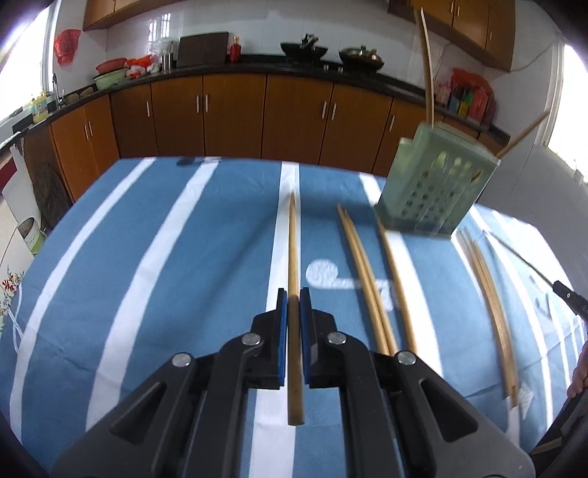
which farther pixel x=332, y=103 or the striped blue cloth located at x=165, y=257 = Pixel x=332, y=103.
the perforated green plastic holder located at x=430, y=184 or pixel x=194, y=136 in front = The perforated green plastic holder located at x=430, y=184.
pixel x=466, y=312 observed depth = 0.190 metres.
real distance the striped blue cloth located at x=165, y=257 to the perforated green plastic holder located at x=430, y=184 = 0.294 metres.
